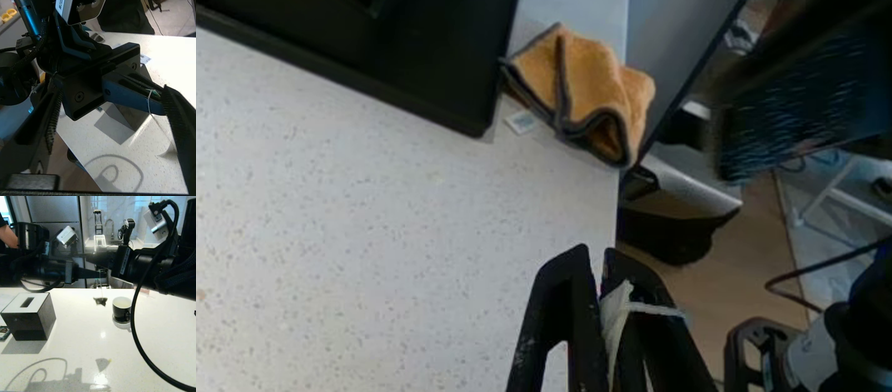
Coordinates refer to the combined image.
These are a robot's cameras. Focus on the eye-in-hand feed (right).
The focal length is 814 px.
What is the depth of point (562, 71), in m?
0.705
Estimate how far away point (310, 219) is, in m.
0.526
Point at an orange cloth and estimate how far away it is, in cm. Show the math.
Position in the image: (581, 90)
Endpoints: (525, 43), (646, 137)
Apparent size = sqrt((646 - 525)^2 + (137 - 43)^2) = 153 px
True size: about 13.8 cm
Depth = focal length * true size / apparent size = 814 * 13.8 / 153 = 73.4 cm
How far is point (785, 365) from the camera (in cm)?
66.2
